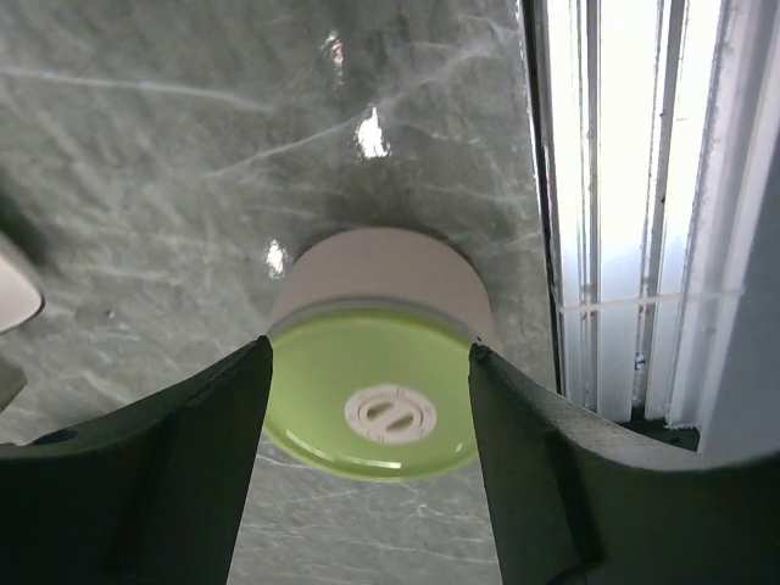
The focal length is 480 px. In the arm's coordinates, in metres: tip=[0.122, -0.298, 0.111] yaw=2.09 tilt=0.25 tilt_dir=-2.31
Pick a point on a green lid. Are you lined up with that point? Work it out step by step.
Green lid: pixel (369, 402)
Where the gripper would land: (395, 208)
Gap right in the image ≈ -0.005 m
Gap up in the image ≈ -0.063 m
Image right, in the arm's axes = (cos(yaw), sin(yaw)) = (cos(2.09), sin(2.09)) = (-0.496, 0.868)
Image up, in the arm's axes = (-sin(yaw), cos(yaw)) = (-0.868, -0.496)
Move = gap right × image right + gap up × image up = -0.005 × (-0.496, 0.868) + (-0.063) × (-0.868, -0.496) = (0.057, 0.027) m
New position = tip + move = (0.122, -0.298) + (0.057, 0.027) = (0.179, -0.271) m
Length of the move = √(0.057² + 0.027²) = 0.063 m
Lined up (within 0.02 m)? 0.063 ≥ 0.02, so no
